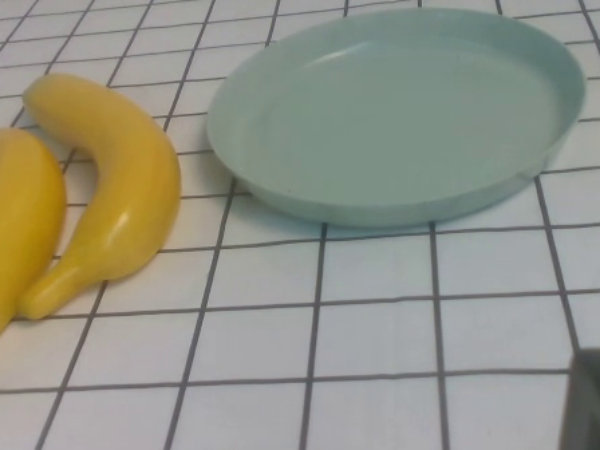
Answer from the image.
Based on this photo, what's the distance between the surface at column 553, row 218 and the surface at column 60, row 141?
About 11.4 inches.
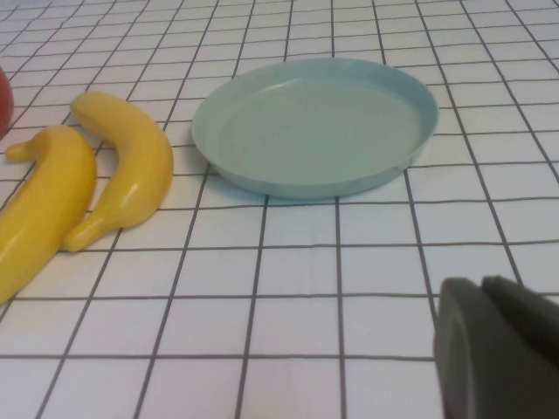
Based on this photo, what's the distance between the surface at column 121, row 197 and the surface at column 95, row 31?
About 18.4 inches.
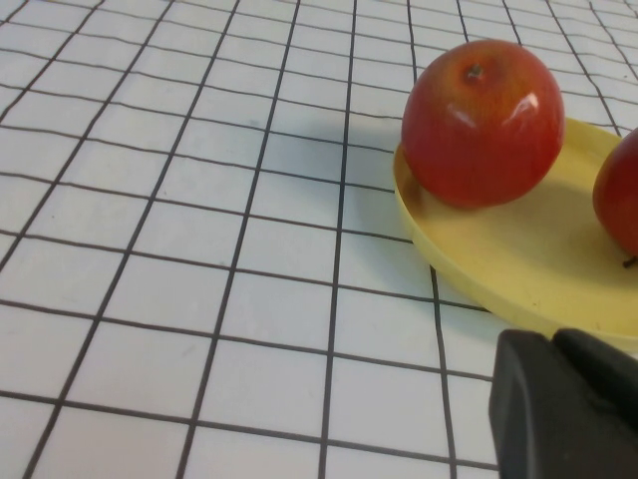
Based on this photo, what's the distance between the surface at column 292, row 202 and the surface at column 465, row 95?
About 4.0 inches.
